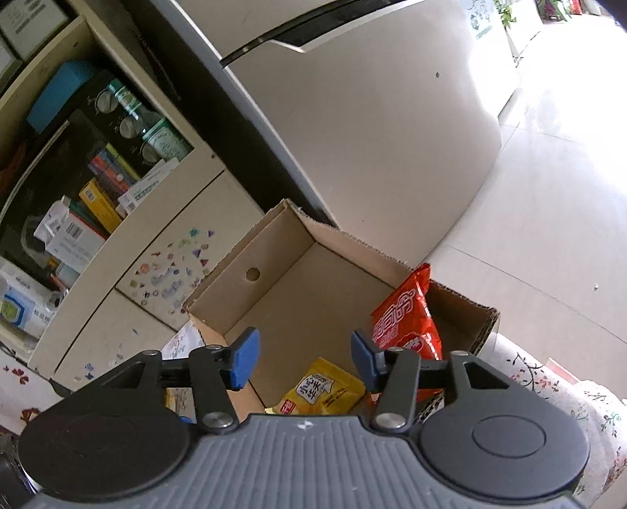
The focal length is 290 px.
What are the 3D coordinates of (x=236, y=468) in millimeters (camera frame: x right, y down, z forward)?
(-12, 36, 42)

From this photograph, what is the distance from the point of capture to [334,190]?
430 millimetres

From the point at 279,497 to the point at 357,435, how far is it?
0.073ft

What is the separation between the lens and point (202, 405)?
0.200ft

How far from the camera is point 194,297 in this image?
346mm

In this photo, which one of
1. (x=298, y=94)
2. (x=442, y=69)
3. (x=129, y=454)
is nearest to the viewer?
(x=129, y=454)

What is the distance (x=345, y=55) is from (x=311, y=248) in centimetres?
28.9

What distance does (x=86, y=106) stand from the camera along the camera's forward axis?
327mm

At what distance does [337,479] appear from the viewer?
4.0cm

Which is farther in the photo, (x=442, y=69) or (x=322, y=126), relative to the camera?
(x=442, y=69)

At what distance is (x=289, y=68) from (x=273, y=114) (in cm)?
6.8

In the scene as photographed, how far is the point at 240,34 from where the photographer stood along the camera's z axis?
0.855 ft

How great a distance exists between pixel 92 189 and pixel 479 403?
501 millimetres

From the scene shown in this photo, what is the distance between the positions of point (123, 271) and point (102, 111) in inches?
10.83

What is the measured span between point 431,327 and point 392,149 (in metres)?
0.36

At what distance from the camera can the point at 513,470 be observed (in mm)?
33

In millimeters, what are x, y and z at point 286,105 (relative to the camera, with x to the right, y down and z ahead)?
(-23, -209, 335)

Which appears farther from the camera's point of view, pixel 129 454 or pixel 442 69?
pixel 442 69

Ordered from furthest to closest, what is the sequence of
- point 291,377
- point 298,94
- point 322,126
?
point 322,126 → point 298,94 → point 291,377

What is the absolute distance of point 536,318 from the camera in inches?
16.83

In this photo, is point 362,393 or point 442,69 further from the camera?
point 442,69

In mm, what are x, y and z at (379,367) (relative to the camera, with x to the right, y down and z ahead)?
(26, 34, 94)

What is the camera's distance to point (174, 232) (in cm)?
42.7
